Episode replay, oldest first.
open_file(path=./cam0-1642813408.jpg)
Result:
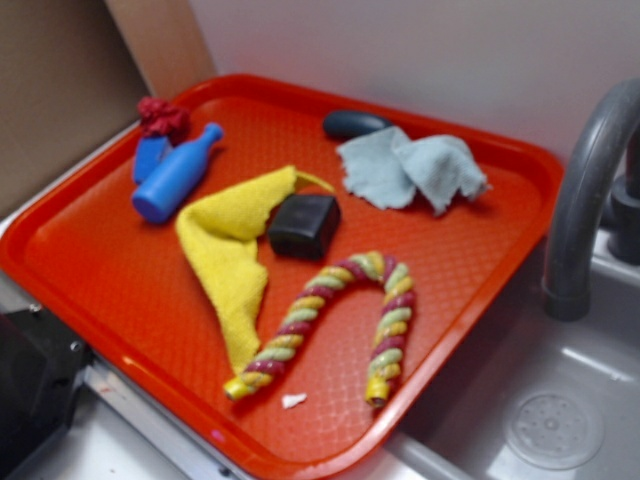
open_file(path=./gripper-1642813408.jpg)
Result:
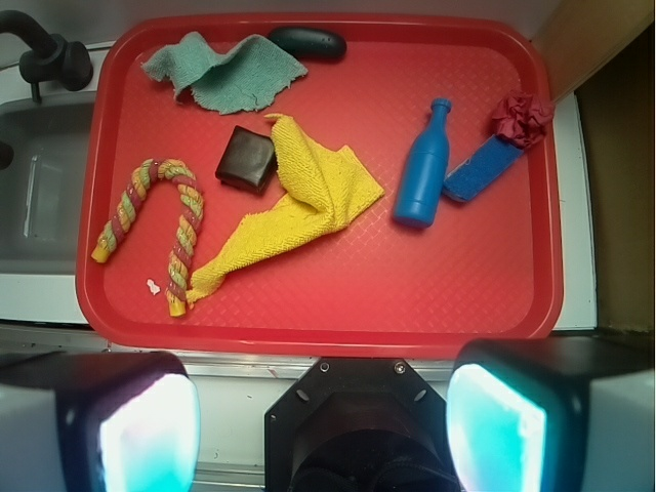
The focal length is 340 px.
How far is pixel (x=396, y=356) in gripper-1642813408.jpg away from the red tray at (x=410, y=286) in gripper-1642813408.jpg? Approx. 2.4 inches
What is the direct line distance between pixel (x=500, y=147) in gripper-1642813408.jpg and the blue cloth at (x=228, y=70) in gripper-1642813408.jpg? Approx. 10.0 inches
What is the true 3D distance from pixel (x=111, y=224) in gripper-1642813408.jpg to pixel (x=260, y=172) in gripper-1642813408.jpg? Approx. 5.5 inches
